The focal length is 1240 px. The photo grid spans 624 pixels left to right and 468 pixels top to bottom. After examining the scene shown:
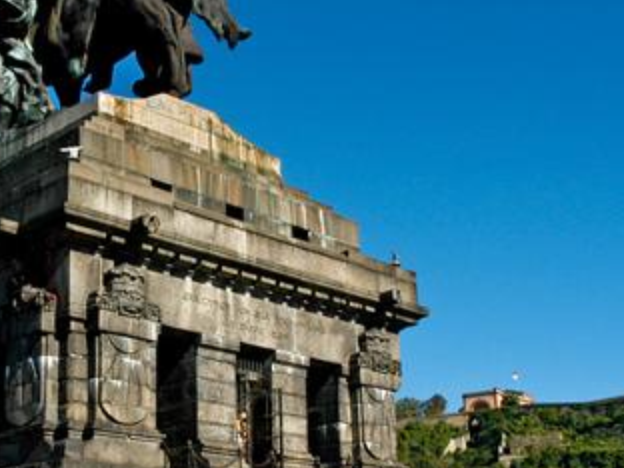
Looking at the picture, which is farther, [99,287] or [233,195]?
[233,195]

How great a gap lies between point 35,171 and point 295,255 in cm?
509

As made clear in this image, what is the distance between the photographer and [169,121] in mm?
24332

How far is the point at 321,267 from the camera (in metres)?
23.9

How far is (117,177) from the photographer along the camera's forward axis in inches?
832

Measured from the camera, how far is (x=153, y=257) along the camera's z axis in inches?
818

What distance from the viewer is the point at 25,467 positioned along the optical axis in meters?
18.2

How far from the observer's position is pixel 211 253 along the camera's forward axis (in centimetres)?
2145

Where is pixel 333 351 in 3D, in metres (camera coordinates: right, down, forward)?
(0.39, 2.24, 23.82)

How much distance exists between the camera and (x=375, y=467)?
23390 mm

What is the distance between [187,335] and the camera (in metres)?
21.3

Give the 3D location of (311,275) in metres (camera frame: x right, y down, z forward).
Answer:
(-0.03, 0.77, 23.39)

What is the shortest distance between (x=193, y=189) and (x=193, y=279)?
8.17 feet

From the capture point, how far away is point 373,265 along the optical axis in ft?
83.1

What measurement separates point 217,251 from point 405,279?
5713mm

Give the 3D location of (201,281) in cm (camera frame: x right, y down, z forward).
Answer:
(-195, 82, 2165)

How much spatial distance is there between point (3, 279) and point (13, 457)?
11.3 ft

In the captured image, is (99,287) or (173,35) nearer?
(99,287)

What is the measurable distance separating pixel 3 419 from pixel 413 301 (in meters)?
9.25

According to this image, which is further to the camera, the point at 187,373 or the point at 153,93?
the point at 153,93

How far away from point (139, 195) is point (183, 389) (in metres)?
3.43
